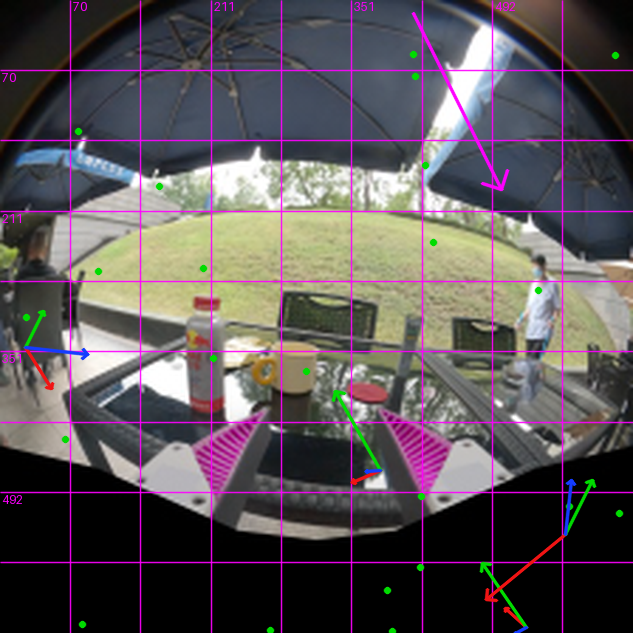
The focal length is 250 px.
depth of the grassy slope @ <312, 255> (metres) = 3.901
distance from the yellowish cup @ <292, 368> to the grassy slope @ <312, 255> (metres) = 3.621
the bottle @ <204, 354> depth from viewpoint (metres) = 0.318
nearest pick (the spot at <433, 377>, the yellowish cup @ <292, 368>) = yellowish cup @ <292, 368>
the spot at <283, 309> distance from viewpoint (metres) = 1.192
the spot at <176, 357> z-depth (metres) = 0.522
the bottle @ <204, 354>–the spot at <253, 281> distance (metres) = 3.355
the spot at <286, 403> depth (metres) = 0.417
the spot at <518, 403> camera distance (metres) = 0.447
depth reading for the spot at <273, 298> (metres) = 3.367
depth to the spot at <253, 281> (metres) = 3.531
